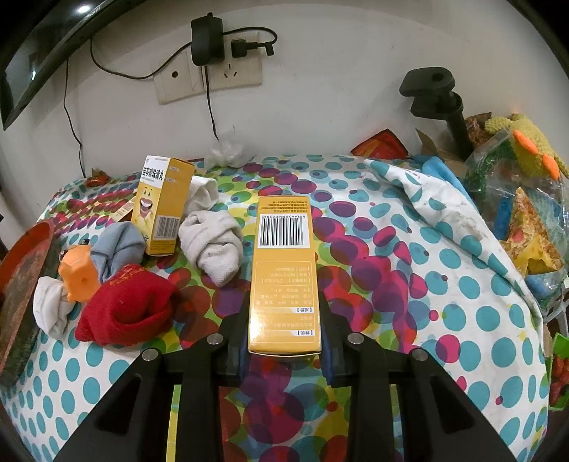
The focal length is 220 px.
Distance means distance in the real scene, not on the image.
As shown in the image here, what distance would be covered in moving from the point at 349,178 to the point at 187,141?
26.2 cm

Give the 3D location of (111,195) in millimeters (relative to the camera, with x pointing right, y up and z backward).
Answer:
(-306, 81, -295)

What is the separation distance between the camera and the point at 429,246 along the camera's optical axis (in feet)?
0.576

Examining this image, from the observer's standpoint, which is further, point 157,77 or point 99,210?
point 99,210

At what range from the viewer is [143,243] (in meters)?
0.157

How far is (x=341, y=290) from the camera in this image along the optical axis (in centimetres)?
15.4

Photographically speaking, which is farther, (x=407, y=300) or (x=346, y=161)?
(x=346, y=161)

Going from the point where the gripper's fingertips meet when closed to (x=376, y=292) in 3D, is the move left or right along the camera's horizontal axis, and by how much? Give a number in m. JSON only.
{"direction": "right", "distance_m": 0.066}

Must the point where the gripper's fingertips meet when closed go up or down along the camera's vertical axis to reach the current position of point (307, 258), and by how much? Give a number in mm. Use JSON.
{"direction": "up", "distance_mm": 29}

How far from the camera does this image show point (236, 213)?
226 millimetres

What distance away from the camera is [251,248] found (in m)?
0.189

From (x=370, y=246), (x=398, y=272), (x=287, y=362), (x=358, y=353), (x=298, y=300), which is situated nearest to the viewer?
(x=358, y=353)

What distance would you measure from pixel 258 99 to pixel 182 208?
0.201 m

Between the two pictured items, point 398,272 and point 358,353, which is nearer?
point 358,353

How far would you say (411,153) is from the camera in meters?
0.300

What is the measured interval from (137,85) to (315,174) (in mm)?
331

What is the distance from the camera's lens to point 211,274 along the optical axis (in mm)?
155

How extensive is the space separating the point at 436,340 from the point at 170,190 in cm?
23.7

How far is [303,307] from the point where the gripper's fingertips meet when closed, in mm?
42

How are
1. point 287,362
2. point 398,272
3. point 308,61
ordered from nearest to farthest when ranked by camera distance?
point 287,362 < point 398,272 < point 308,61

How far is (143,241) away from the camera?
15.8cm

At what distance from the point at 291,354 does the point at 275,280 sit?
33mm

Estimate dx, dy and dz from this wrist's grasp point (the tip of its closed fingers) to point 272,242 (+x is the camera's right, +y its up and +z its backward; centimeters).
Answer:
(-0.6, 3.6, 2.3)

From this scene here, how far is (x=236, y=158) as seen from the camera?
0.948ft

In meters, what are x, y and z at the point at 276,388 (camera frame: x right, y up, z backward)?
(-0.004, -0.087, -0.108)

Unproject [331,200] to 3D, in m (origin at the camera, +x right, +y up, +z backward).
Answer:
(0.051, 0.044, -0.231)

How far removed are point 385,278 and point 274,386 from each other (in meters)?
0.107
